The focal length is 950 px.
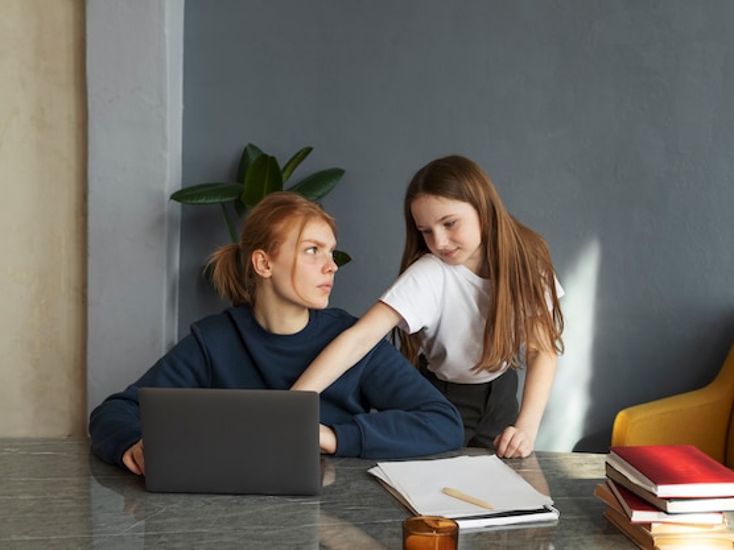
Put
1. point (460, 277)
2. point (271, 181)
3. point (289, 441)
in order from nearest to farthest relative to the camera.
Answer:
point (289, 441), point (460, 277), point (271, 181)

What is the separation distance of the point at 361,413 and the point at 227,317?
37 cm

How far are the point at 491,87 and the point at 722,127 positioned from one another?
0.80 meters

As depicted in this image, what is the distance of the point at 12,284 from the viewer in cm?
351

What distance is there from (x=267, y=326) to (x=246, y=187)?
116 cm

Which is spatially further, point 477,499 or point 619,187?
point 619,187

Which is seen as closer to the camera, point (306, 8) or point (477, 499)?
point (477, 499)

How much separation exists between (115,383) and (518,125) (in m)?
1.69

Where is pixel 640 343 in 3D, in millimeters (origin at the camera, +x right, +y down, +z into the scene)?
(964, 241, 3354)

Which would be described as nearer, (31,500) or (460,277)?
(31,500)

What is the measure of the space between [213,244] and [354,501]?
204cm

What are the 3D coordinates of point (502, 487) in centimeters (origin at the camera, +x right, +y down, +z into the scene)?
(23, 35, 159)

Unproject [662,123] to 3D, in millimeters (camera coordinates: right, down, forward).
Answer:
(1017, -524, 3288)

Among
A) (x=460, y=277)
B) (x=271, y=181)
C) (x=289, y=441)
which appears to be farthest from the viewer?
(x=271, y=181)

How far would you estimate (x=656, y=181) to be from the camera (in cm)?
330

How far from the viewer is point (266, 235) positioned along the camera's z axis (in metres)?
2.06

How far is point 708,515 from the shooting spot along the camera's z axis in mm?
1389

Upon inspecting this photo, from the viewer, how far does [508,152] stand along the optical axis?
3357 millimetres

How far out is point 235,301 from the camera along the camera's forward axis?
211cm

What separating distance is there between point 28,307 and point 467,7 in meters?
1.93

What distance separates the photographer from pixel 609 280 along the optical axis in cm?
335

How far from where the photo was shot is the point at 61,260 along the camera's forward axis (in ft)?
11.5

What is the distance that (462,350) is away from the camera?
2.49m
